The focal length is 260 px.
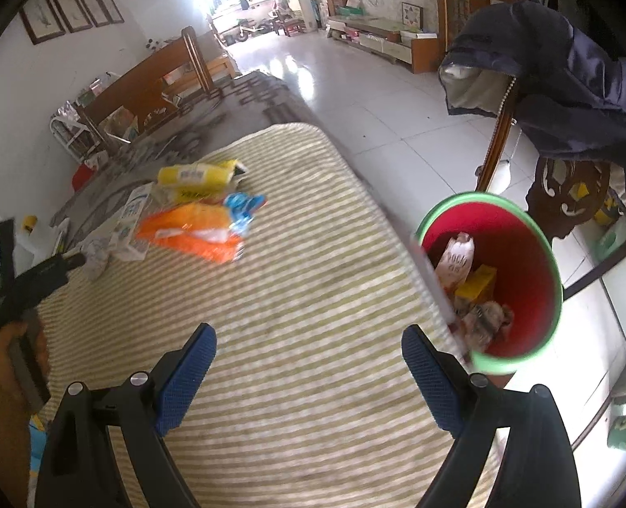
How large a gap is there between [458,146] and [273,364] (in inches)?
61.74

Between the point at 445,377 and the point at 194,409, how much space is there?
217 millimetres

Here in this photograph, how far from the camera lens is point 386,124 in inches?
56.66

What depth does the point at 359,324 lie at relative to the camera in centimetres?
19.3

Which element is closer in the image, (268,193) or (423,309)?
(423,309)

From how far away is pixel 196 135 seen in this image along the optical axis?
41.5cm

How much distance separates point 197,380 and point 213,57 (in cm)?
337.4

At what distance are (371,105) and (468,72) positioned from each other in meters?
1.418

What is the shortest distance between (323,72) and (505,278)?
2.505 m

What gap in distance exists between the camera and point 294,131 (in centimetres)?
33.3

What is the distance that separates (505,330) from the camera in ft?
0.964

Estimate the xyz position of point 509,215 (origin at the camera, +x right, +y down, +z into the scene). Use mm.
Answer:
(295, -60, 296)

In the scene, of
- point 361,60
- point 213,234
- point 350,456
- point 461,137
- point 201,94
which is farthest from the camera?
point 361,60

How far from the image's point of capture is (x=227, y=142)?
0.366 metres

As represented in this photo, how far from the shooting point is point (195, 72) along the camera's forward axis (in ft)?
1.628

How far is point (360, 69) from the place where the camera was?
1966 mm

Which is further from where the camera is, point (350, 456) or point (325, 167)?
point (325, 167)

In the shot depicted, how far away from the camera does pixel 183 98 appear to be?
1.464 m

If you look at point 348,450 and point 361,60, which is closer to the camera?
point 348,450

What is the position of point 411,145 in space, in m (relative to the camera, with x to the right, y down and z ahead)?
(0.572, -0.635, 1.306)

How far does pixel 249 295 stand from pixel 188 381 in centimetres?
15.1

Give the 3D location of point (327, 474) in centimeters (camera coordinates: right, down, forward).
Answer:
(1.2, 16.7, 13.8)

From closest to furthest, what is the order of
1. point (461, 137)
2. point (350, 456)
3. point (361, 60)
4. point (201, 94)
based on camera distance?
point (350, 456), point (201, 94), point (461, 137), point (361, 60)
